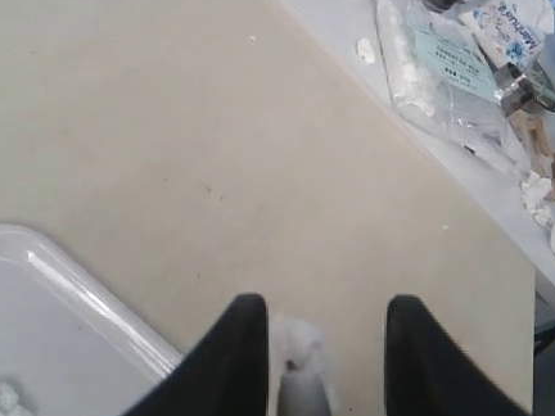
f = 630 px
Operator: Quick check: fingertips to the tray at (70, 289), along the approach axis, how far, in centimeters?
Robot: 21.4 centimetres
Operator: Is the tray at (70, 289) left or right of the robot hand?
Robot: left
